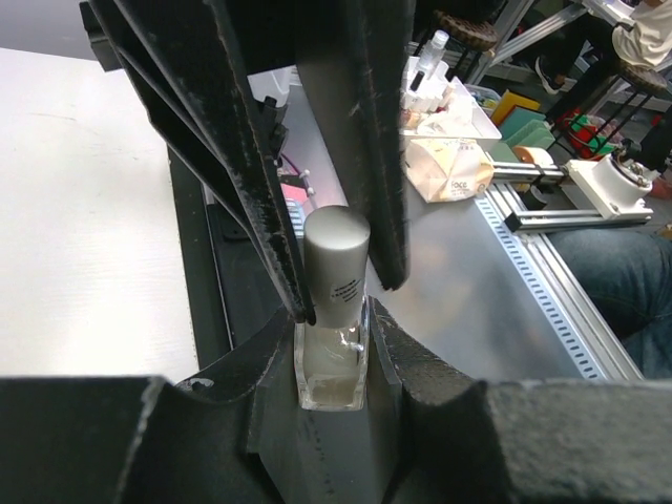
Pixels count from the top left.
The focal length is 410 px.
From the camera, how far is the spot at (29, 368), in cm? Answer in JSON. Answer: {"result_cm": 35.3}
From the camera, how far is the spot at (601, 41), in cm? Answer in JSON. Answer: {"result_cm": 229.7}
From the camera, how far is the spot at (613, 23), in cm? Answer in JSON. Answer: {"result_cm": 204.1}
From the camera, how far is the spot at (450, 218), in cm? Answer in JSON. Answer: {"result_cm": 68.0}
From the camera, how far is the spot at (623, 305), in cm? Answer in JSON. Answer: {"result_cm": 74.5}
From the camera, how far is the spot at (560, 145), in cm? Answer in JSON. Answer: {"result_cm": 283.9}
